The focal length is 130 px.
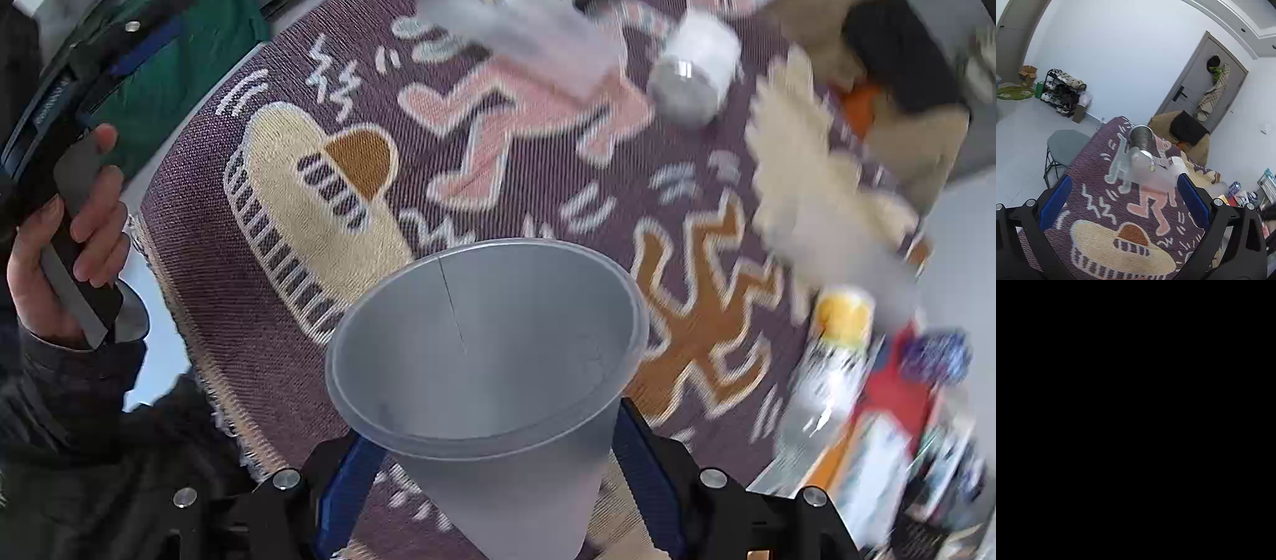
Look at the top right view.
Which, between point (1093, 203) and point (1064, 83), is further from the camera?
point (1064, 83)

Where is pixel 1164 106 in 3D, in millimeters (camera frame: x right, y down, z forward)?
(390, -453, 1741)

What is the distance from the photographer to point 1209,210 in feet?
0.214

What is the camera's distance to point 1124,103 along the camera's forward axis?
5.874ft

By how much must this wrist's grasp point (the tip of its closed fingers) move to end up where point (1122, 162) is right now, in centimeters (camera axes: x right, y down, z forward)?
(-2.8, 3.3, 25.0)

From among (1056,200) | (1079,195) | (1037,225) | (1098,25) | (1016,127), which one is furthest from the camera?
(1098,25)

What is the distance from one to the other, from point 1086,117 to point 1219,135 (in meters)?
1.996

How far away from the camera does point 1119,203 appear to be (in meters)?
0.265

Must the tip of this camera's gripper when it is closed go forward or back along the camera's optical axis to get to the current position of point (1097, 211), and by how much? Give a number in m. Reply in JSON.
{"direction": "forward", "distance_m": 0.088}

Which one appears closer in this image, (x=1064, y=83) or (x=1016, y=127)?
(x=1016, y=127)

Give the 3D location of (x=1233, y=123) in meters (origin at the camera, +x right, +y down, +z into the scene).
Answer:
(1.311, -0.204, 1.401)

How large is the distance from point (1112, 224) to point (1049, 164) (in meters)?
1.022

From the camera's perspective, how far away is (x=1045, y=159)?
1029 millimetres

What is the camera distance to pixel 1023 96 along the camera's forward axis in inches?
55.77

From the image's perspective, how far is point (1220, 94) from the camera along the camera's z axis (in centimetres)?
144.4

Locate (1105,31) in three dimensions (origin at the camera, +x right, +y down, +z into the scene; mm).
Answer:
(-374, -1507, 1337)

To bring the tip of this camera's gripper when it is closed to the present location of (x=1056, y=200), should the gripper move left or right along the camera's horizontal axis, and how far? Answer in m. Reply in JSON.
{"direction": "left", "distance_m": 0.043}

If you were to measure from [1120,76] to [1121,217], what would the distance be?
1.729 metres

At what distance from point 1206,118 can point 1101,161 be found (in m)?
1.681

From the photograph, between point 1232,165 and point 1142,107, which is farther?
point 1142,107

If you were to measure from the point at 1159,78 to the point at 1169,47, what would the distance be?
474mm

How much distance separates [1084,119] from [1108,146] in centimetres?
171.6

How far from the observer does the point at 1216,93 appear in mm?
1431

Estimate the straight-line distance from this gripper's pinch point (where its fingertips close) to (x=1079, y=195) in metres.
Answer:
0.143

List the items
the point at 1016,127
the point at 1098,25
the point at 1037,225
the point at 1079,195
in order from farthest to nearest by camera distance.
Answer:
the point at 1098,25, the point at 1016,127, the point at 1079,195, the point at 1037,225

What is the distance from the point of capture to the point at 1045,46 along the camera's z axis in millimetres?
1417

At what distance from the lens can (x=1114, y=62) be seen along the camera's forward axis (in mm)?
1549
